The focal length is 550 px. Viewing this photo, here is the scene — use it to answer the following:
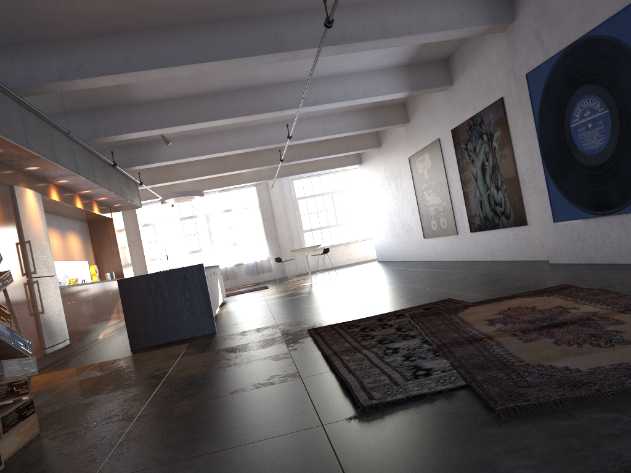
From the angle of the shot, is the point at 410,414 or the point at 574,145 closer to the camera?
the point at 410,414

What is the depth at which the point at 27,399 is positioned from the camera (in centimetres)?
363

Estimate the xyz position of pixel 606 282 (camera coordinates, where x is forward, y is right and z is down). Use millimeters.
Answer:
(5285, 2589, 335)

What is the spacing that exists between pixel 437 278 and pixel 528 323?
494 centimetres

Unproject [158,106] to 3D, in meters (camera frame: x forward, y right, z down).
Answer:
(9.66, -3.19, -2.51)

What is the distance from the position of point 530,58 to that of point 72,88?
239 inches

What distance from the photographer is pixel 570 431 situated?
206 cm

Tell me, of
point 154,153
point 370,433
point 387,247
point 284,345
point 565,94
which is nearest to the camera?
point 370,433

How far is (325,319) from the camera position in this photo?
6555 mm

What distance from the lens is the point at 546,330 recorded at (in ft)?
11.9

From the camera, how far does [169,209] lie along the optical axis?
20638mm

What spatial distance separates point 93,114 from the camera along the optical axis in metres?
9.47

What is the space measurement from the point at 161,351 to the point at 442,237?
776 cm

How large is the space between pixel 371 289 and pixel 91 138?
217 inches

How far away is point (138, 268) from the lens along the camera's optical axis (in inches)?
697

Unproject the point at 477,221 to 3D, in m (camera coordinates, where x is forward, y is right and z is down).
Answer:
(10.66, 2.70, -0.53)

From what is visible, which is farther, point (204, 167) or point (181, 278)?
point (204, 167)

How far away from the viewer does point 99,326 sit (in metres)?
9.89

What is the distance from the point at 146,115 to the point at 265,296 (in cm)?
486

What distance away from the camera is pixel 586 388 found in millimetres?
2412

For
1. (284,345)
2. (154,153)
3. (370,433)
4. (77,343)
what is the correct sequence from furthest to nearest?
(154,153)
(77,343)
(284,345)
(370,433)

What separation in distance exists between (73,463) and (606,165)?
608 centimetres

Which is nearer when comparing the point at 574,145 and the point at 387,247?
the point at 574,145
